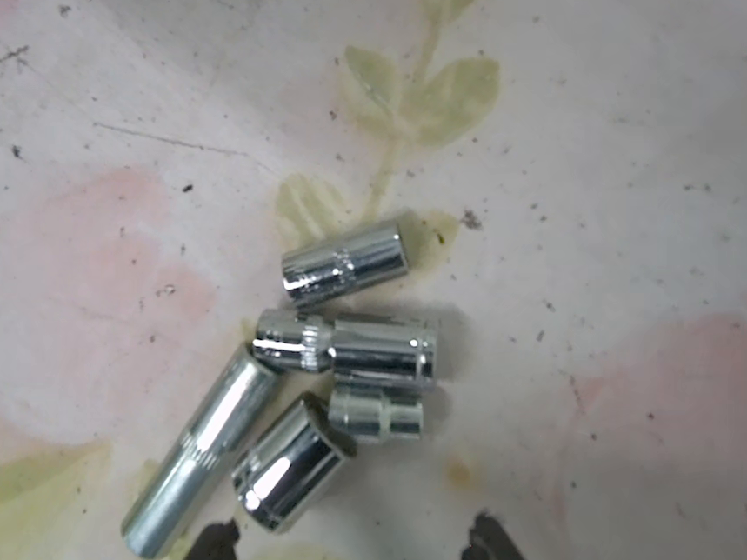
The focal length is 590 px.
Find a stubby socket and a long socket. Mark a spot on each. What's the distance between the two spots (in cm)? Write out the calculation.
Stubby socket: pixel (291, 476), depth ≈ 11.5 cm
Long socket: pixel (196, 457), depth ≈ 12.2 cm
Offset across the image ≈ 2.0 cm
Depth offset = 12.2 − 11.5 = 0.7 cm
Distance = √(offset across the image² + depth offset²) = √(2.0² + 0.7²) = 2.1 cm
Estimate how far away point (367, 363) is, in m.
0.12
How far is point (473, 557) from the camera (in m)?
0.09
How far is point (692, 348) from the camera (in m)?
0.12
